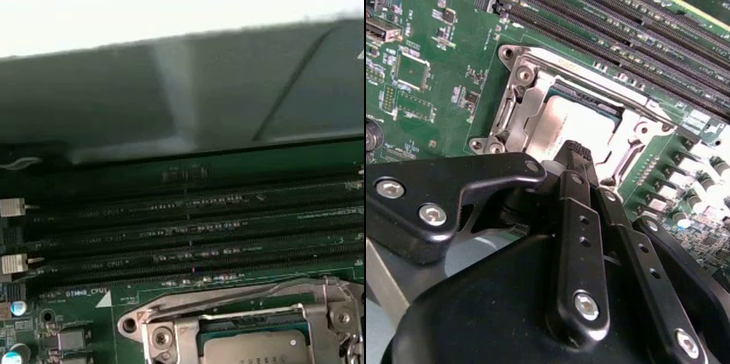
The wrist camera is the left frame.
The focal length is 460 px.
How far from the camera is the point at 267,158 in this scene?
184 millimetres

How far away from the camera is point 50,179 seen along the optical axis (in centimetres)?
18.8

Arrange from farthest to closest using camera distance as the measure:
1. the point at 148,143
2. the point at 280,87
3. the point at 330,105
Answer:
the point at 148,143
the point at 330,105
the point at 280,87

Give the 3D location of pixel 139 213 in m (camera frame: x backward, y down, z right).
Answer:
(-0.184, 0.012, -0.016)

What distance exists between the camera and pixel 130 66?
89mm

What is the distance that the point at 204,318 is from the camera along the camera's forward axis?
0.177m

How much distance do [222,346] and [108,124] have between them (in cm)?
9.2

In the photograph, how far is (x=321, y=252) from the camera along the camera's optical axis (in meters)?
0.178

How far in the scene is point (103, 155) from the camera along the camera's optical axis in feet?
0.607

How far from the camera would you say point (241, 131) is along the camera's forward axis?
15.0 cm

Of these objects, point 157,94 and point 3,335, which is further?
point 3,335

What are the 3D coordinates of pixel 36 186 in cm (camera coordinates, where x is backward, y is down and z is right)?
(-18.8, 0.2, -5.8)

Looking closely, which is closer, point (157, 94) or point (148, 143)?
point (157, 94)

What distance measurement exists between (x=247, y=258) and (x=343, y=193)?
4.5cm

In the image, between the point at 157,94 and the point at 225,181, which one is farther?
the point at 225,181

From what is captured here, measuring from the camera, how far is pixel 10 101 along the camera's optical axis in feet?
0.352

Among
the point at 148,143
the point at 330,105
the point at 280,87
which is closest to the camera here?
the point at 280,87

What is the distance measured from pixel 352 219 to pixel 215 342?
0.233ft

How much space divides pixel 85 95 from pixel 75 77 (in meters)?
0.013

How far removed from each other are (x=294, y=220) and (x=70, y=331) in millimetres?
95

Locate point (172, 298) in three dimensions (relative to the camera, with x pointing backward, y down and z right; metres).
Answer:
(-0.181, 0.045, -0.003)

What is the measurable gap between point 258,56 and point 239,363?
0.125 metres

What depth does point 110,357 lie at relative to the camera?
0.181m
